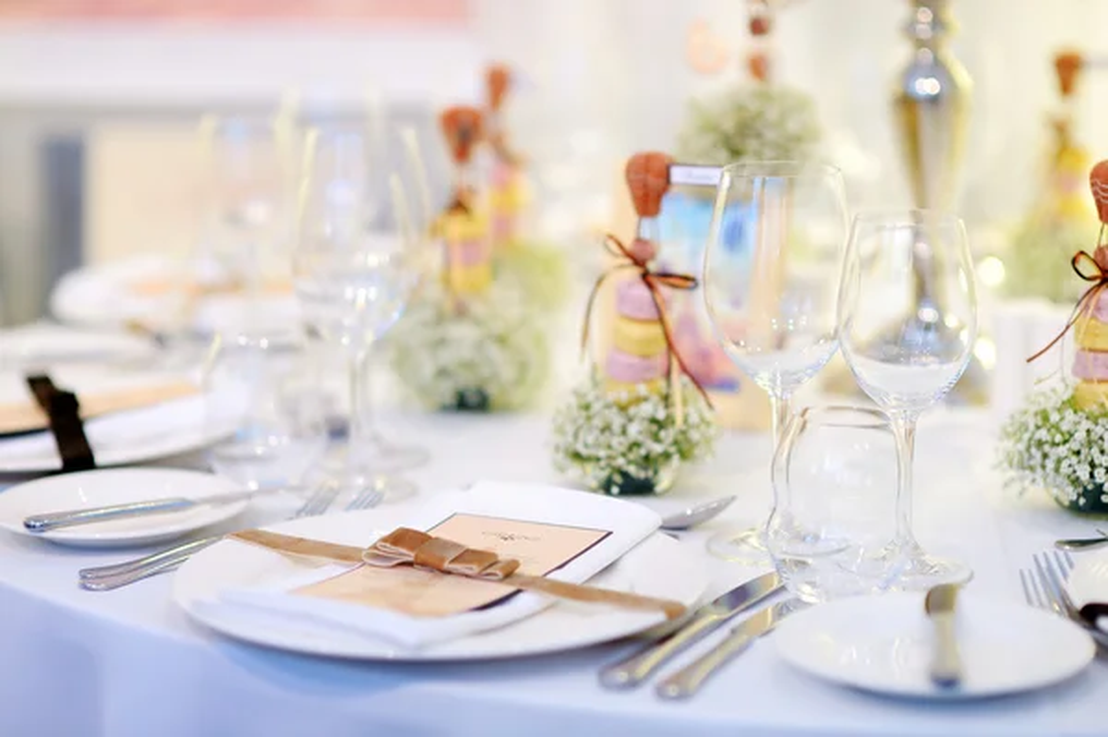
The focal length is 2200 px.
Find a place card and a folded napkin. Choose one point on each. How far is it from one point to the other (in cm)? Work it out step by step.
Place card: pixel (458, 588), depth ~ 112.4 cm
Folded napkin: pixel (438, 601), depth ~ 110.1 cm
Offset across the image ~ 1.0 cm
Depth offset = 112.4 - 110.1 = 2.3 cm
Straight-line distance = sqrt(offset across the image**2 + depth offset**2) = sqrt(1.0**2 + 2.3**2) = 2.5 cm
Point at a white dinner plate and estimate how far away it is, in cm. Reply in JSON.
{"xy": [510, 640], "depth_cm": 106.7}
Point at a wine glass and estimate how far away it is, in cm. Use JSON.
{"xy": [772, 287], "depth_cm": 127.1}
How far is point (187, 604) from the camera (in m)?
1.106
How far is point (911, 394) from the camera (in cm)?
119.6
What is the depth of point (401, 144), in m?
1.537
